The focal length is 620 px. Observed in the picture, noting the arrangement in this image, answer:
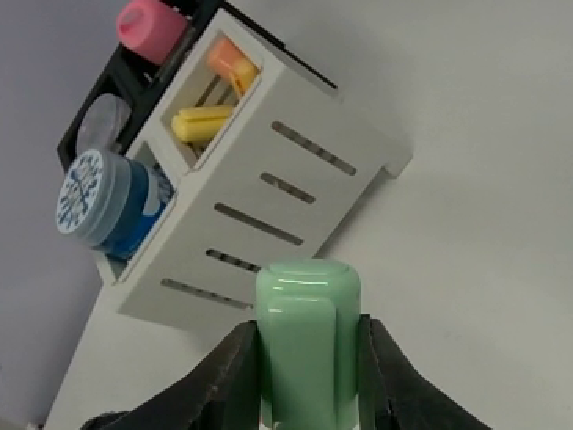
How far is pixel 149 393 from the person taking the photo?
565 millimetres

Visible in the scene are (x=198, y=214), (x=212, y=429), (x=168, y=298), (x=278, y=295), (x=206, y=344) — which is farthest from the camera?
(x=206, y=344)

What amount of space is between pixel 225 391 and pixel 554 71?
1.156ft

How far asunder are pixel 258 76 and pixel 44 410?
52.5 cm

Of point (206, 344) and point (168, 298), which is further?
point (206, 344)

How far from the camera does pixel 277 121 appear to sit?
37.3 centimetres

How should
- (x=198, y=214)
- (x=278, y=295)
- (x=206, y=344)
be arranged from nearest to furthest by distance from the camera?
(x=278, y=295)
(x=198, y=214)
(x=206, y=344)

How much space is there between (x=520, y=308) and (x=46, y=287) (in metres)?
0.519

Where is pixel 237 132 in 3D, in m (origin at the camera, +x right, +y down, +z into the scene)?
(-0.028, -0.047, 0.366)

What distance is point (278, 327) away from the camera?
132mm

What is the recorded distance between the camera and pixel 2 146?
62.7 cm

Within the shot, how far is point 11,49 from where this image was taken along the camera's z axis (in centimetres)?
61.5

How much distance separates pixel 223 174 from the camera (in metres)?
0.376

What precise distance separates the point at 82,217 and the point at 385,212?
20.1cm

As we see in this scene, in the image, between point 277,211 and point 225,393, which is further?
point 277,211

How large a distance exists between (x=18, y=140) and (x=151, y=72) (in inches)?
8.13

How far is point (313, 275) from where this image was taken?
133 mm

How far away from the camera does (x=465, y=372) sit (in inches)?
13.82

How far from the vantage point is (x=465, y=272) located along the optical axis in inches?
14.76

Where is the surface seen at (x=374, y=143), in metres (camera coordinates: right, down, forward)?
(0.059, -0.047, 0.415)

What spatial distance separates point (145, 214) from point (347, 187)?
135 millimetres

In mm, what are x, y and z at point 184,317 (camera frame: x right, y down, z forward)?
(-69, 70, 424)
